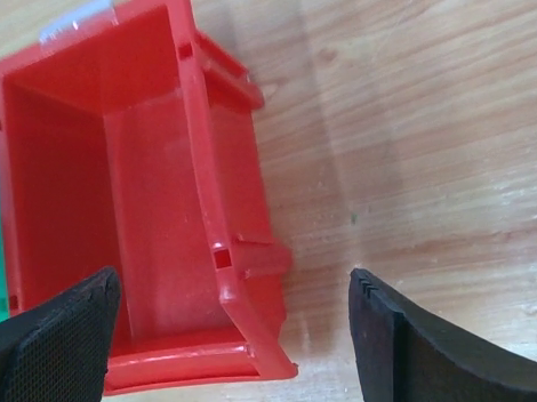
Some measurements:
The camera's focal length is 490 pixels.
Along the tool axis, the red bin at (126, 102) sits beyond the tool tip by 16.8 centimetres.
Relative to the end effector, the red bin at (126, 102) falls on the left.
